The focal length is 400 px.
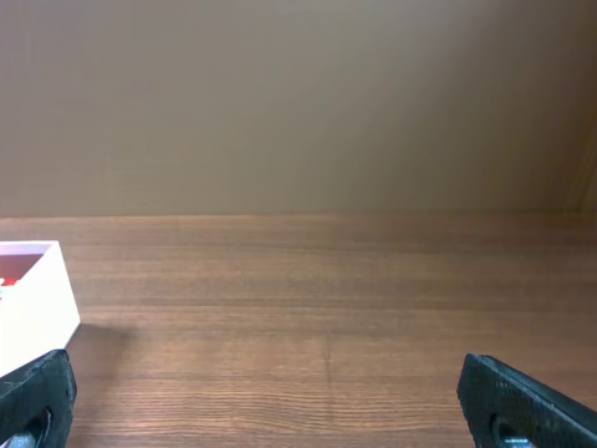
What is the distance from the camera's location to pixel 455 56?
0.56m

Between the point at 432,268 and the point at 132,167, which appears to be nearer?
the point at 432,268

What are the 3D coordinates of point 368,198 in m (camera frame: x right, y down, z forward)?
(0.109, -0.040, 0.642)

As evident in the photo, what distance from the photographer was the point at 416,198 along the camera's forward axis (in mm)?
649

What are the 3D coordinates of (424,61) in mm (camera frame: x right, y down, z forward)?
(171, -222, 557)

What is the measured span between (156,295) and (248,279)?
10.4 centimetres

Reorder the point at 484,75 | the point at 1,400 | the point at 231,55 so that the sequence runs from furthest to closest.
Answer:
1. the point at 484,75
2. the point at 231,55
3. the point at 1,400

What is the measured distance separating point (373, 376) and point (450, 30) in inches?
17.91

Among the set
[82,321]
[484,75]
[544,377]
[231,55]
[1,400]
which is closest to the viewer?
[1,400]

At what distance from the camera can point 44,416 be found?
79 mm

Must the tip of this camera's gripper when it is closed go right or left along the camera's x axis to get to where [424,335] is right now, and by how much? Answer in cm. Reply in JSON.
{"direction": "right", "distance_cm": 12.5}

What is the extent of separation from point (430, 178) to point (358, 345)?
35.2cm

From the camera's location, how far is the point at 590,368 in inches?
14.07

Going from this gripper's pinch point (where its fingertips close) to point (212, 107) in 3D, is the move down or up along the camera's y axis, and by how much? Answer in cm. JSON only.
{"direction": "up", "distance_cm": 19.7}

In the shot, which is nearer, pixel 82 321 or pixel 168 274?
pixel 82 321

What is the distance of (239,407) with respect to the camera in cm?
30.8

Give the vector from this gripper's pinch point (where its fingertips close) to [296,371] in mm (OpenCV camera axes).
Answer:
(3, 91, 248)

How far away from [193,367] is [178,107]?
364 millimetres

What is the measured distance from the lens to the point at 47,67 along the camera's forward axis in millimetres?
516

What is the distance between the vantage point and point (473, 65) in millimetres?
565

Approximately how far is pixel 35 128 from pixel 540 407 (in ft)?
2.15

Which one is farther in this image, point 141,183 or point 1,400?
point 141,183

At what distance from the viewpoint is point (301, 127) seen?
0.58 m

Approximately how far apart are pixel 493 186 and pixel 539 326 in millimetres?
301

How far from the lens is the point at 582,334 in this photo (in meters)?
0.40

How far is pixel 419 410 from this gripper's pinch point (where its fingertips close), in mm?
262

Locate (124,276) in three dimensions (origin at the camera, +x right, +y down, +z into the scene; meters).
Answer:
(-0.205, 0.062, 0.466)
